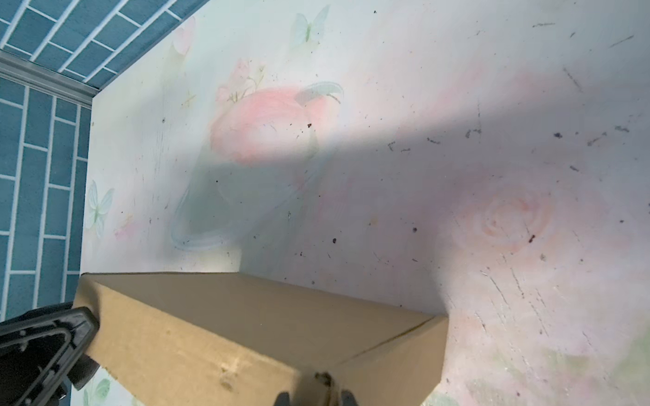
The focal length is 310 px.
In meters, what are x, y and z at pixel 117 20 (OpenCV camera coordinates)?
(-0.324, -0.263, 0.495)

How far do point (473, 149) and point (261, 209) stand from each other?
7.64 inches

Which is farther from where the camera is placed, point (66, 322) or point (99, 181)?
point (99, 181)

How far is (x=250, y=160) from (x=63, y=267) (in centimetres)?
52.1

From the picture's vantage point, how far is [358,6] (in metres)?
0.287

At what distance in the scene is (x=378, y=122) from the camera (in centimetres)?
25.7

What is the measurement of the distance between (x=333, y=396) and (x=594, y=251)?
0.550 ft

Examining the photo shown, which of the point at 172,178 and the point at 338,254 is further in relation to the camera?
the point at 172,178

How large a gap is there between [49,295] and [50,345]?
532mm

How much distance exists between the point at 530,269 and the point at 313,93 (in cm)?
21.7

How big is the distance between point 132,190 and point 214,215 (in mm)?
213

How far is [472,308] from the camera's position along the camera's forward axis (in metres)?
0.198

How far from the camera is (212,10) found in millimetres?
417

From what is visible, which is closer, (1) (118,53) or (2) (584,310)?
(2) (584,310)

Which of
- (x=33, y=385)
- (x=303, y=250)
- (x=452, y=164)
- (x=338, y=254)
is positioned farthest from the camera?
(x=303, y=250)

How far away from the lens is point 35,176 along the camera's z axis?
0.571 meters

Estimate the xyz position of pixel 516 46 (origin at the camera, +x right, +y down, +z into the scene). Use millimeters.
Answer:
(121, -91, 212)

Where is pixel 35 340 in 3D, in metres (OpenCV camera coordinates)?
(-0.171, 0.076, 0.171)

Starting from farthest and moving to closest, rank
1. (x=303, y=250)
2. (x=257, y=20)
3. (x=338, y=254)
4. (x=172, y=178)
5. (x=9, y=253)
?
1. (x=9, y=253)
2. (x=172, y=178)
3. (x=257, y=20)
4. (x=303, y=250)
5. (x=338, y=254)

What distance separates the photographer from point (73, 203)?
613mm

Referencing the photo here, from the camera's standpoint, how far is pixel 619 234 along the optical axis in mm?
168

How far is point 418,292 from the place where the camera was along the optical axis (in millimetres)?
217

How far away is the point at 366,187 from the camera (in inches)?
9.95
